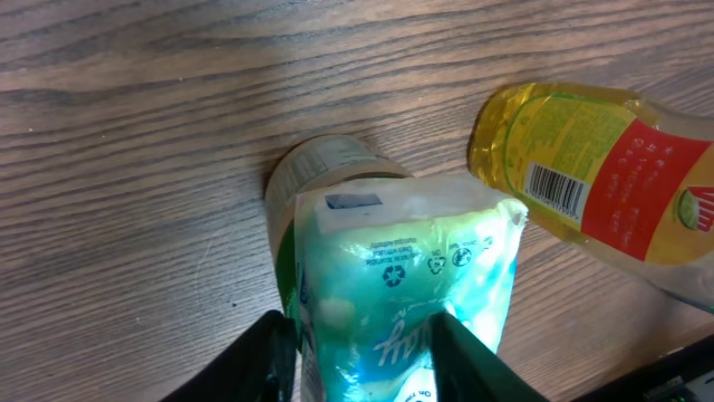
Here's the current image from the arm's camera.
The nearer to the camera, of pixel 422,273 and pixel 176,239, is pixel 422,273.
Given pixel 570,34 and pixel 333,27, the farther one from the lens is pixel 570,34.
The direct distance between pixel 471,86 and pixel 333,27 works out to 77 millimeters.
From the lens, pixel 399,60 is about 169 millimeters away.
